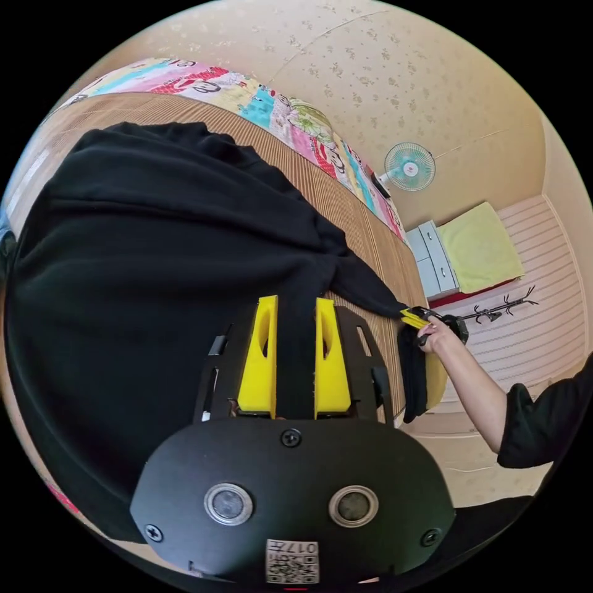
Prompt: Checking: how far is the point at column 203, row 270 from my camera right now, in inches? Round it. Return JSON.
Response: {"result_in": 7}

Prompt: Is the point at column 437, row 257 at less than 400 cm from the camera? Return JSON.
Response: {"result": true}

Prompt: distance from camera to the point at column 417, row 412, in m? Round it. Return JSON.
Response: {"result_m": 0.45}

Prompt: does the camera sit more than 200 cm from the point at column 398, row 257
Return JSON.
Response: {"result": false}

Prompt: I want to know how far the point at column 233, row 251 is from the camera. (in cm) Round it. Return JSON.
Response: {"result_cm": 21}

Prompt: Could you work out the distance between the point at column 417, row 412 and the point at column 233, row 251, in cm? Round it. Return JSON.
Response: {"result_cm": 71}

